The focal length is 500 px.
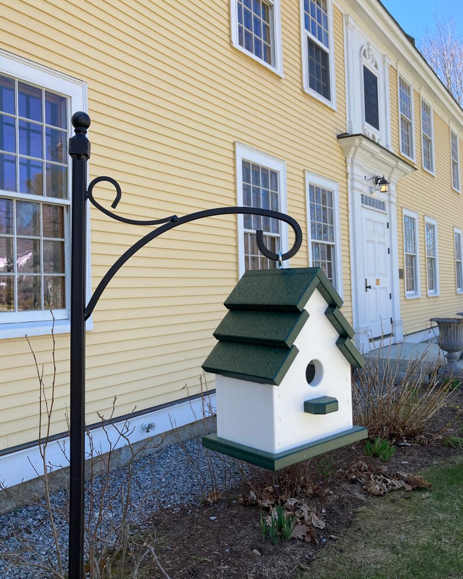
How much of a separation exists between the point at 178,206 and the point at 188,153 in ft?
2.04

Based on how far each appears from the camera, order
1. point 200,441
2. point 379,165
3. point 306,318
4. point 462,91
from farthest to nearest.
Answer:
point 462,91
point 379,165
point 200,441
point 306,318

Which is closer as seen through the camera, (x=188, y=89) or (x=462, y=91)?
(x=188, y=89)

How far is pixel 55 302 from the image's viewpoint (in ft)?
12.9

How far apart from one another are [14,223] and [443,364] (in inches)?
250

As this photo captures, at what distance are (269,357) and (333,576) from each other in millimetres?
1476

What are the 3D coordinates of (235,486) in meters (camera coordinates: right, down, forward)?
(0.03, 1.45, 3.64)

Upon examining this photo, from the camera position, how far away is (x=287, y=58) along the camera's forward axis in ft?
23.2

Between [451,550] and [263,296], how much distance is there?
1.98m

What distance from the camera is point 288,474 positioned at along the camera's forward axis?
318cm

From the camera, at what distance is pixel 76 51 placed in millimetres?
4105

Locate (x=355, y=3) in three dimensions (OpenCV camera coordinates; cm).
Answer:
(222, -512, 888)

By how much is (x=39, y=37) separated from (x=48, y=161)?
94 centimetres

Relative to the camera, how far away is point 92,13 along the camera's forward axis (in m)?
4.27

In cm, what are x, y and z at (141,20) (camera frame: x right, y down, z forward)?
(-86, -258, 475)

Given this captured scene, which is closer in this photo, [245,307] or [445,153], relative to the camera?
[245,307]

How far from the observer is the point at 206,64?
5.54 meters

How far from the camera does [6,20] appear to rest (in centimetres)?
358

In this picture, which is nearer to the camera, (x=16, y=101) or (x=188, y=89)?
(x=16, y=101)

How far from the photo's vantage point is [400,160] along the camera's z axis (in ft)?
32.8

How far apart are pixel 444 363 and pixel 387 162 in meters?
4.24

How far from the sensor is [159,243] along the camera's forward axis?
4.88 metres

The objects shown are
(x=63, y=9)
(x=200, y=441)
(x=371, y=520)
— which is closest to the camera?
(x=371, y=520)
